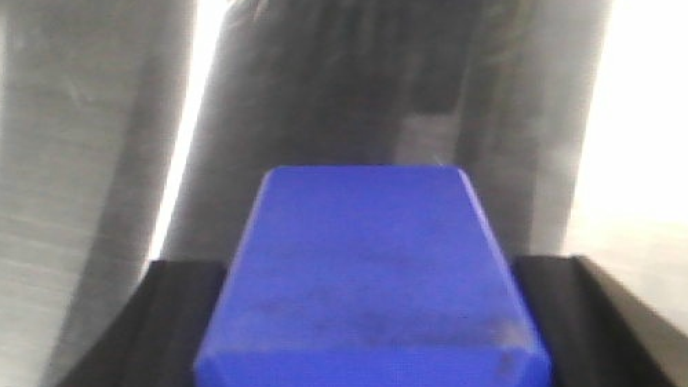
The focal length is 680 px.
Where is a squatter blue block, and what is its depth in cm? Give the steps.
Position in the image: (371, 344)
Opposite edges: (213, 319), (530, 319)
Span in the image = 530 - 213 = 317 px
Actual span ≈ 3.9 cm
Depth = focal length * actual span / span in the image = 680 * 3.9 / 317 = 8.4 cm
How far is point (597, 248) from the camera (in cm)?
23.6
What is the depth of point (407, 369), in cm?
7.7
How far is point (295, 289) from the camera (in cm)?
9.1
